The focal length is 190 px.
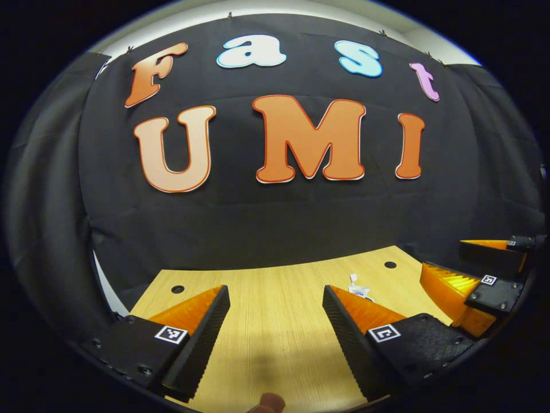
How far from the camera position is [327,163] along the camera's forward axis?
0.41 m

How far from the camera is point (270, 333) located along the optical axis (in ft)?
0.92

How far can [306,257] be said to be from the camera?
496mm

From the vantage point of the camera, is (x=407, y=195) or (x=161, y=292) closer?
(x=161, y=292)

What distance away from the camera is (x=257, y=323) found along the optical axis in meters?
0.31

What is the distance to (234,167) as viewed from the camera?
38.9 cm

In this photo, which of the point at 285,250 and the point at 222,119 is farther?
the point at 285,250

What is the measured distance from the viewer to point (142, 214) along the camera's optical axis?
39.3 cm

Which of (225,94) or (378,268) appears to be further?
(378,268)

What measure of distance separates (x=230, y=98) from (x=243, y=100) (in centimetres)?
3.0

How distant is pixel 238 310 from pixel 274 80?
0.61m

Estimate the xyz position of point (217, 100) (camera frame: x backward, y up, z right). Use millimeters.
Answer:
(-335, 271, -129)

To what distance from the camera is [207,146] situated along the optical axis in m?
0.37

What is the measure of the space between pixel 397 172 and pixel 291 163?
31.9 centimetres

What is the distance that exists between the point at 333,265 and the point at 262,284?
211 millimetres

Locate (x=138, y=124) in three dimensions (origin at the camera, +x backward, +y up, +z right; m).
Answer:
(-0.320, 0.235, -0.339)

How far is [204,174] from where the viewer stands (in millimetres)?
384

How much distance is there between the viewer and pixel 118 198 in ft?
1.21

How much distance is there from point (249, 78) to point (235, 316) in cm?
61.6

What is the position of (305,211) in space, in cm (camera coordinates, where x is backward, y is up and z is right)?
(-44.2, -1.3, 7.5)

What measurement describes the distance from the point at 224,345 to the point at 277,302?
17.4cm
